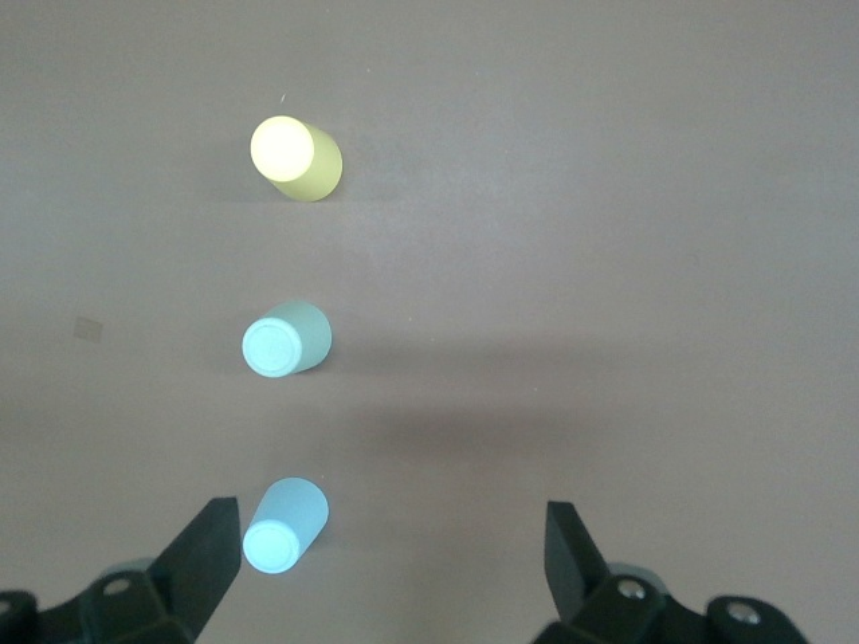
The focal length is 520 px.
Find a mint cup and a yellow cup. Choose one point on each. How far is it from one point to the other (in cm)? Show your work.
Mint cup: at (287, 341), depth ≈ 47.7 cm
Yellow cup: at (293, 153), depth ≈ 45.5 cm
Offset across the image ≈ 16.6 cm
Depth offset = 47.7 − 45.5 = 2.2 cm
Distance = √(offset across the image² + depth offset²) = √(16.6² + 2.2²) = 16.7 cm
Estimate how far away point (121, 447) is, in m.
0.585
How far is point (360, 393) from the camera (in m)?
0.570
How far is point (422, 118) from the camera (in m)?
0.529
